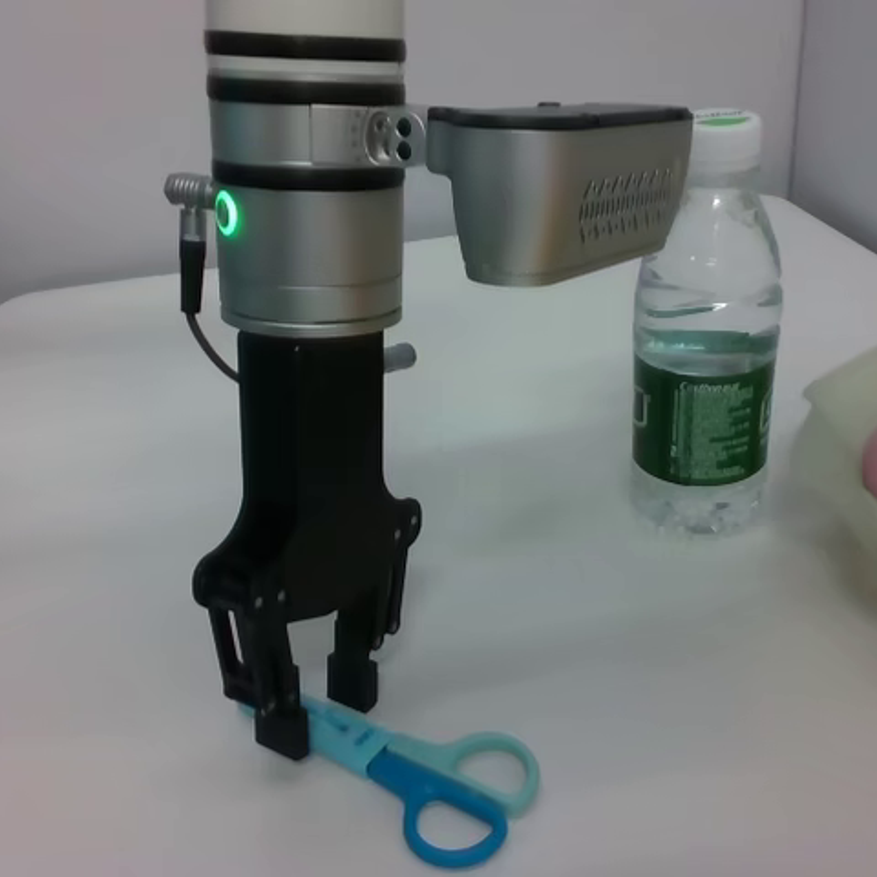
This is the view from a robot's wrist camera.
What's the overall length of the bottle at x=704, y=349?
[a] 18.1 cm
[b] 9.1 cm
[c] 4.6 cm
a
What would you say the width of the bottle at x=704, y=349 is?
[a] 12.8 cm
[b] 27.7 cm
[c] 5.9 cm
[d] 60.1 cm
c
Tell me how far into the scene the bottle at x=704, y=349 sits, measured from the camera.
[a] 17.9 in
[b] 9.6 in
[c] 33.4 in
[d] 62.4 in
a
